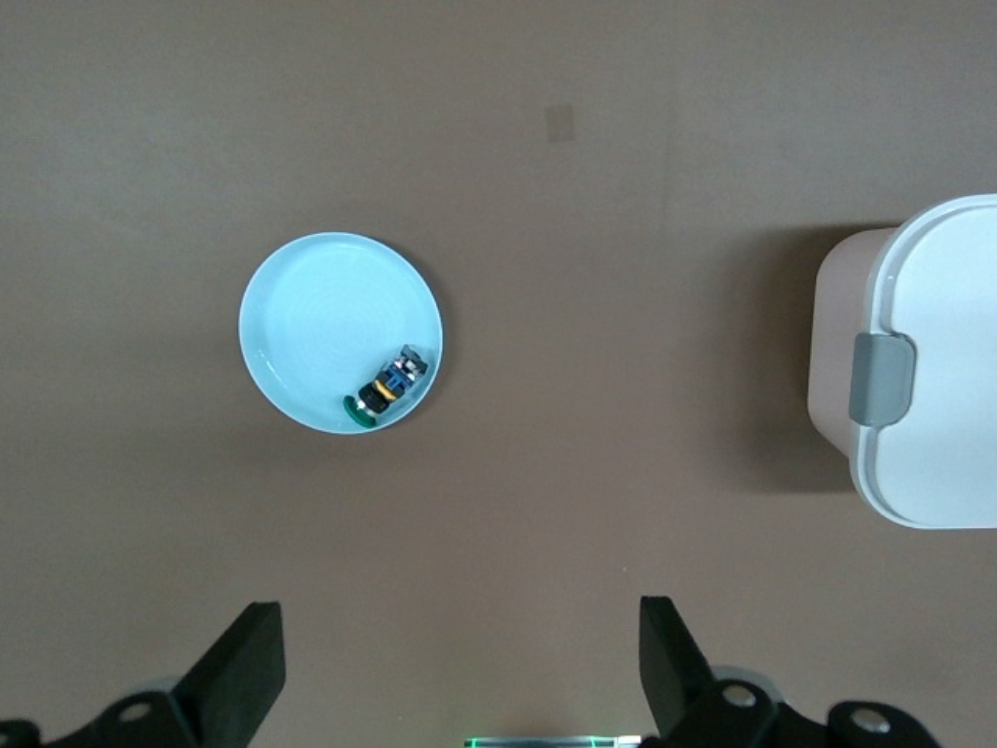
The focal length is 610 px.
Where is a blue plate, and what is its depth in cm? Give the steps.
Pixel: (298, 334)
Edges: (239, 333), (443, 333)
Span in the image = 443 - 239 = 204 px
Real span ≈ 18.8 cm
Distance from the camera = focal length * real span / span in the image = 610 * 18.8 / 204 = 56.2 cm
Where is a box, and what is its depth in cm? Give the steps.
Pixel: (935, 376)
Edges: (901, 225), (901, 525)
Span in the image = 525 - 225 = 300 px
Real span ≈ 21.6 cm
Distance from the camera = focal length * real span / span in the image = 610 * 21.6 / 300 = 43.9 cm
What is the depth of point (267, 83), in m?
0.515
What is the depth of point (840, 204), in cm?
53.0
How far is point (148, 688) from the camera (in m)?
0.665
